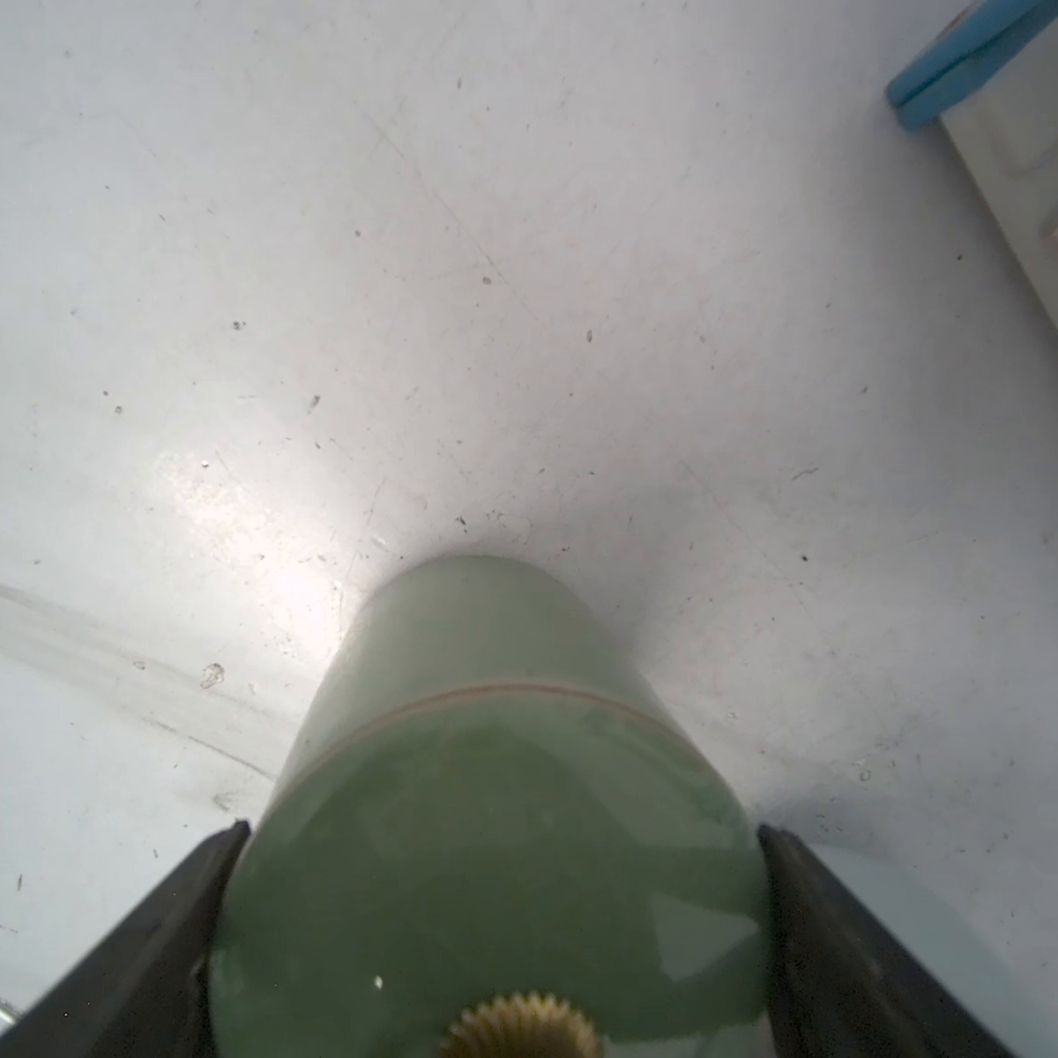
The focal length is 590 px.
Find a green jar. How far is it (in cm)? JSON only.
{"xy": [428, 909], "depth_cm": 6.4}
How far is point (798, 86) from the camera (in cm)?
13.3
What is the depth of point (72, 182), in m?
0.13
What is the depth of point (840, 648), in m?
0.17
